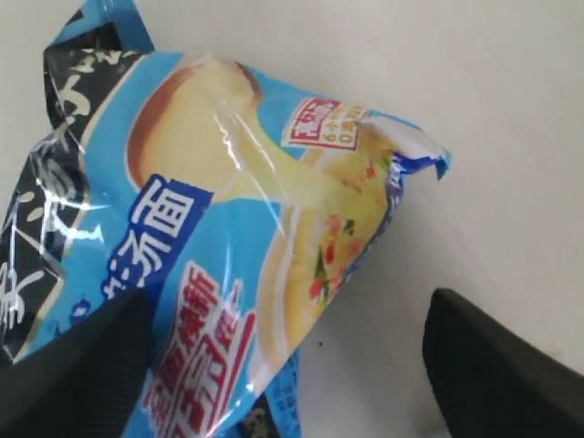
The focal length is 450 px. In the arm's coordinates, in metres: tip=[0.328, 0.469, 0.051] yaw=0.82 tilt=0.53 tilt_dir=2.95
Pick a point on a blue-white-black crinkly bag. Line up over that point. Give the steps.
Blue-white-black crinkly bag: at (229, 229)
Going straight down, the gripper lands at: (288, 318)
Error right in the picture ~ -0.011 m
Error up in the picture ~ 0.023 m
Picture right, in the arm's axes = (cos(yaw), sin(yaw)) = (cos(0.82), sin(0.82)) = (0.682, 0.731)
Picture up, in the arm's axes = (-sin(yaw), cos(yaw)) = (-0.731, 0.682)
Move = error right * picture right + error up * picture up = -0.011 * (0.682, 0.731) + 0.023 * (-0.731, 0.682) = (-0.024, 0.008) m
Goal = tip + move = (0.328, 0.469) + (-0.024, 0.008) = (0.304, 0.477) m
Distance to move = sqrt((-0.024)**2 + 0.008**2) = 0.025 m
Lined up already (within 0.02 m)? 0.025 >= 0.02, so no
